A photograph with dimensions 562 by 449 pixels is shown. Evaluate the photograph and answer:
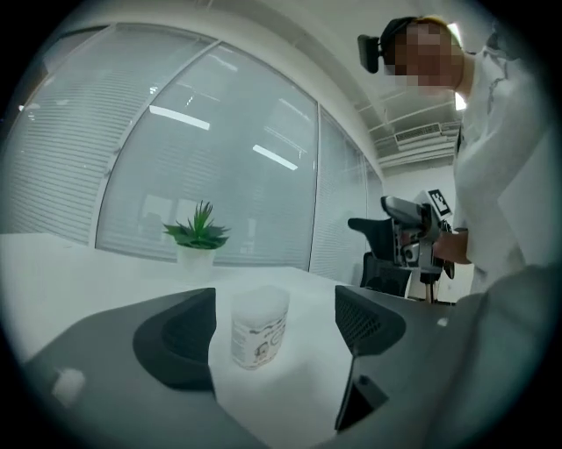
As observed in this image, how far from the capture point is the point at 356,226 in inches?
9.87

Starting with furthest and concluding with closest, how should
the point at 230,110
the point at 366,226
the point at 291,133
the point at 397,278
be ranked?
1. the point at 397,278
2. the point at 291,133
3. the point at 230,110
4. the point at 366,226

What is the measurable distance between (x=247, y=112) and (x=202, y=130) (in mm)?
292

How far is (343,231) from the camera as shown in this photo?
1.129 m

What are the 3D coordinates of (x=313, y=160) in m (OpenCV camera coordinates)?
(0.245, -0.468, 0.915)

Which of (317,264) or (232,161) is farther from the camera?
(317,264)

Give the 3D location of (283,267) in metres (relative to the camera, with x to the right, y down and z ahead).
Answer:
(0.012, 0.233, 0.678)

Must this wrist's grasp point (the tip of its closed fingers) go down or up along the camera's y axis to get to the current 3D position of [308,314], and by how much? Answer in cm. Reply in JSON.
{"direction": "down", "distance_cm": 13.4}

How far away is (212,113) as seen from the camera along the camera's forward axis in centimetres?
49.6

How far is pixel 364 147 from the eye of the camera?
1.746 m

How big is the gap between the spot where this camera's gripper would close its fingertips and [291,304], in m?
0.216

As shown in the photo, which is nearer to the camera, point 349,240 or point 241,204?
point 241,204

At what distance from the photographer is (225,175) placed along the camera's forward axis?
547 millimetres

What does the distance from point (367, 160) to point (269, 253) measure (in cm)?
208.7

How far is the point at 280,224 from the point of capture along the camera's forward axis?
720 millimetres

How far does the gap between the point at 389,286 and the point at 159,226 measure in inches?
63.20

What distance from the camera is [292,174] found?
784 mm

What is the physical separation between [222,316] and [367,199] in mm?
1929

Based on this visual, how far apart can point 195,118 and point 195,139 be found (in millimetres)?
121

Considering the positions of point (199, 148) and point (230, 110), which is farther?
point (230, 110)

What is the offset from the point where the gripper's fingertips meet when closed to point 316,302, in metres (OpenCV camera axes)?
(0.081, 0.145, 0.187)

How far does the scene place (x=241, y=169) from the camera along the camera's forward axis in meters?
0.592

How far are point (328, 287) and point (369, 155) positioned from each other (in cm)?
235.8

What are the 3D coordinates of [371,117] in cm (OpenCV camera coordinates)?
(170.5, -199.1, 179.5)

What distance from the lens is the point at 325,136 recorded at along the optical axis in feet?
3.443

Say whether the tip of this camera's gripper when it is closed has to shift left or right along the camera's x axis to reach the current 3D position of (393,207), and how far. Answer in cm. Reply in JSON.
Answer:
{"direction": "right", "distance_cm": 13.8}

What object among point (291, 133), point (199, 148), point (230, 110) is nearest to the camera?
point (199, 148)
